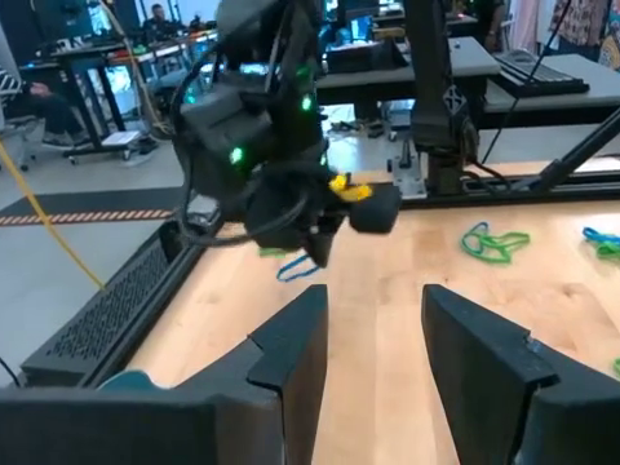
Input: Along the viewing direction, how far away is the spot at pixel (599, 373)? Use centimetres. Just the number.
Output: 5.9
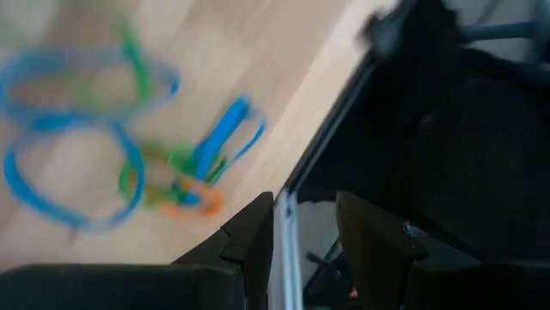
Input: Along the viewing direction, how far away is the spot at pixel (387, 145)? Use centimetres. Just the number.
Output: 64.6
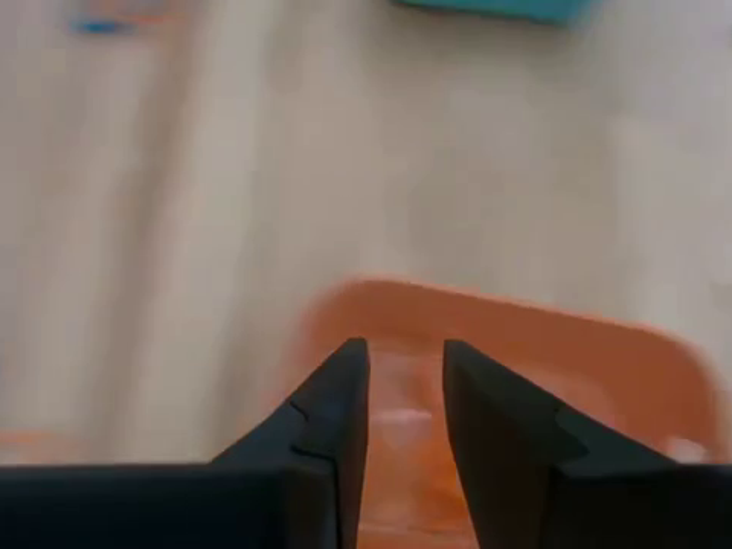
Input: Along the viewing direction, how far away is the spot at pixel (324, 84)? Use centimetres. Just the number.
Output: 27.2
